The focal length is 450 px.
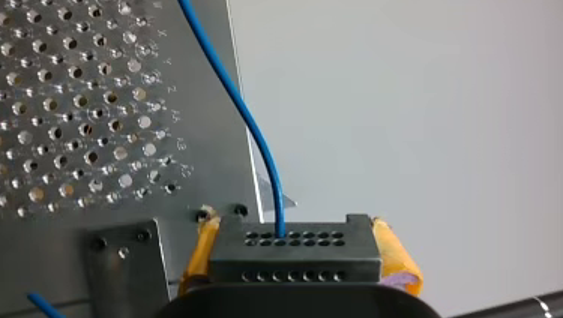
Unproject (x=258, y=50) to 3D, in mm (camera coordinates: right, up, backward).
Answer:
(-17, 84, -352)

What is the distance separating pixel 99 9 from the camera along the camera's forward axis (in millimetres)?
324

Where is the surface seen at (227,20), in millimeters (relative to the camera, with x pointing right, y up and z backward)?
(-40, 103, -340)

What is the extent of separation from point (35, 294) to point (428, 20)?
368mm

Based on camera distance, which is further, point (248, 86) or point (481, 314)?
point (481, 314)

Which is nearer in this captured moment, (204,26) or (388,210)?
(204,26)

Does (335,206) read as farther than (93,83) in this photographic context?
Yes

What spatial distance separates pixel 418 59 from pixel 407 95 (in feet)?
0.10

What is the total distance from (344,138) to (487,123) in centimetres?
13.2

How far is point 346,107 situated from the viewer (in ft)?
1.22

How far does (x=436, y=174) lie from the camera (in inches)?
15.47

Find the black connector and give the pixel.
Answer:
(295, 257)

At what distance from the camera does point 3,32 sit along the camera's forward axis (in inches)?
12.34

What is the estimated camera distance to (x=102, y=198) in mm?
325

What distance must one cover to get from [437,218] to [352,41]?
0.17 metres

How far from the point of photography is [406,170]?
0.39 metres

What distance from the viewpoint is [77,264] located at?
323 mm

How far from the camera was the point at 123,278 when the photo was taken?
1.062 ft
